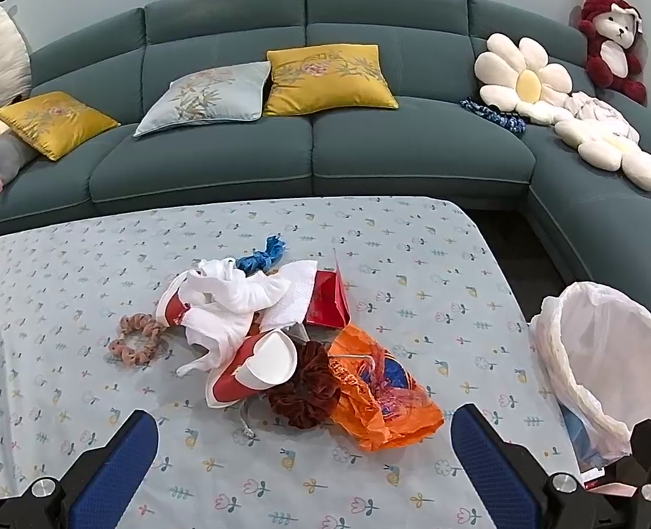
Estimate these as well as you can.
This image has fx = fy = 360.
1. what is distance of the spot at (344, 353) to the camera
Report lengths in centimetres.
36.9 cm
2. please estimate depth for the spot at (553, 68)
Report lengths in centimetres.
122.0 cm
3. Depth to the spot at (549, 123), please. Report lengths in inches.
45.4 in
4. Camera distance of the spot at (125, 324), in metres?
0.401 m
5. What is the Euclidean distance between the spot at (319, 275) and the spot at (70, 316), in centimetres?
36.3 cm
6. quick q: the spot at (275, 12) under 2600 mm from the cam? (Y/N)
Y
